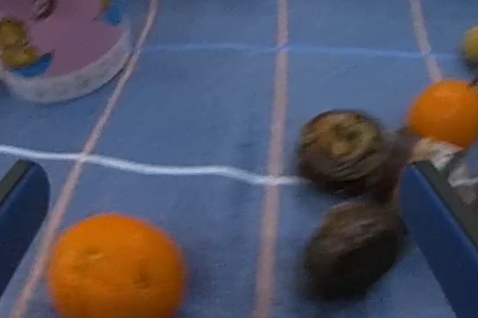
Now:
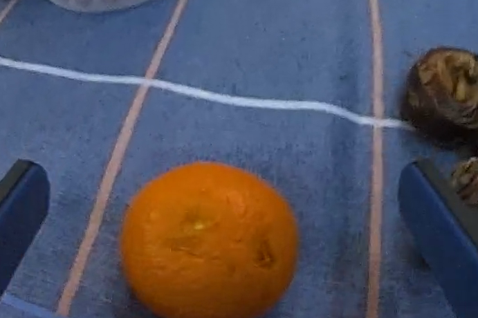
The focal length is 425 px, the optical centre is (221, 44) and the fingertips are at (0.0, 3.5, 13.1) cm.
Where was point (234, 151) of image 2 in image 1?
[147, 209]
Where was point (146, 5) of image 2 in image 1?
[89, 95]
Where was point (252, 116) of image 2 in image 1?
[164, 181]
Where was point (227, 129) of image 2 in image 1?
[144, 192]
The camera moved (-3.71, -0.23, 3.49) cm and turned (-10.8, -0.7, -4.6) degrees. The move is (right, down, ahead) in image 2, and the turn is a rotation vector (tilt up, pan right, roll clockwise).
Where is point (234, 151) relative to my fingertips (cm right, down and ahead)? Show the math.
Match in image 1: (147, 209)
Lens distortion: too large to triangulate
Estimated depth ≈ 14.0 cm
Right of the camera = (x − centre x) × depth ÷ focal length = (234 − 221) × 14.0 ÷ 425 = 0.4 cm
Down from the camera = (y − centre y) × depth ÷ focal length = (151 − 44) × 14.0 ÷ 425 = 3.5 cm
From the fingertips = (right, down, depth) − fingertips = (0.4, 3.5, 14.0) − (0.0, 3.5, 13.1) = (0.4, 0.0, 0.9) cm
Between the fingers? maybe
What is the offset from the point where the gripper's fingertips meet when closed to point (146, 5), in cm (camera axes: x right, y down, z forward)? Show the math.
Match in image 1: (89, 95)
Lens distortion: too large to triangulate
Estimated depth ≈ 19.5 cm
Right of the camera = (x − centre x) × depth ÷ focal length = (146 − 221) × 19.5 ÷ 425 = -3.4 cm
Down from the camera = (y − centre y) × depth ÷ focal length = (5 − 44) × 19.5 ÷ 425 = -1.8 cm
From the fingertips = (right, down, depth) − fingertips = (-3.4, -1.8, 19.5) − (0.0, 3.5, 13.1) = (-3.4, -5.3, 6.4) cm
Between the fingers? no
